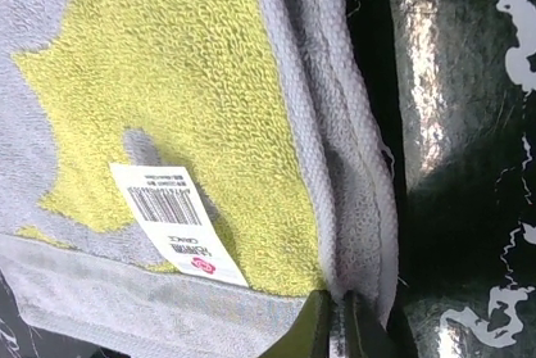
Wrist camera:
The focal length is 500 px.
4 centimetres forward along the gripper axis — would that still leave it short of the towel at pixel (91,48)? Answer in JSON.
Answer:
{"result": true}
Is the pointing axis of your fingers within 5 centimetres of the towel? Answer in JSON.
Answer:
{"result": false}
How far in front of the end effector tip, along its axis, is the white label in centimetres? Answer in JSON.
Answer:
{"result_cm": 3.0}
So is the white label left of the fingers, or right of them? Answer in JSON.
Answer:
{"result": "left"}
